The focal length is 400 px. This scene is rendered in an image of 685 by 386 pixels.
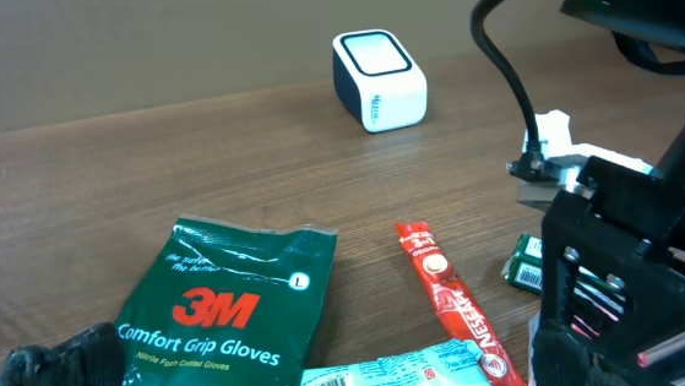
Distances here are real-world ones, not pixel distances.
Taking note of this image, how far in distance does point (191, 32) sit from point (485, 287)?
0.47 metres

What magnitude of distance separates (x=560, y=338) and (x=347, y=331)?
20.0cm

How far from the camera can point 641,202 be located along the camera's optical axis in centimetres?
16.0

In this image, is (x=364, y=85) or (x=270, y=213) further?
(x=364, y=85)

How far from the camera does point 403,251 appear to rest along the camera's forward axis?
33.0cm

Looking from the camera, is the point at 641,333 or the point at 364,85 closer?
the point at 641,333

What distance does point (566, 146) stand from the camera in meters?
0.23

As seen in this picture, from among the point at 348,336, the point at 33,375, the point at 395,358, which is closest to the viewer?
the point at 33,375

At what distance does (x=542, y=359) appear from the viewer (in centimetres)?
8.8

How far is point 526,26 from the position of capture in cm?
72.4

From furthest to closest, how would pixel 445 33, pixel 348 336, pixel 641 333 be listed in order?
pixel 445 33
pixel 348 336
pixel 641 333

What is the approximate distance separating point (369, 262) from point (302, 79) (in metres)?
0.39

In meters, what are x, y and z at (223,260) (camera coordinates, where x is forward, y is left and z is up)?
(0.295, 0.089, -0.051)

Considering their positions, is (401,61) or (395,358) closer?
(395,358)

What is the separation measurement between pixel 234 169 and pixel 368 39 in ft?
0.79

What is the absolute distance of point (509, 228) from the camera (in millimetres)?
352

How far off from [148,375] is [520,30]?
2.531 ft

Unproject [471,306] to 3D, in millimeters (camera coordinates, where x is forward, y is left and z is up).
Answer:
(272, -88, -78)

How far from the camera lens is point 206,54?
21.44 inches

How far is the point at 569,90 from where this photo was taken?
594 mm

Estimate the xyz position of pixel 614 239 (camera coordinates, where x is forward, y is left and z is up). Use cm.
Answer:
(16.2, -11.0, -1.9)

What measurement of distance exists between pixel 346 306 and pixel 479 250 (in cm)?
12.5

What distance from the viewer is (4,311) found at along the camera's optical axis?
279mm
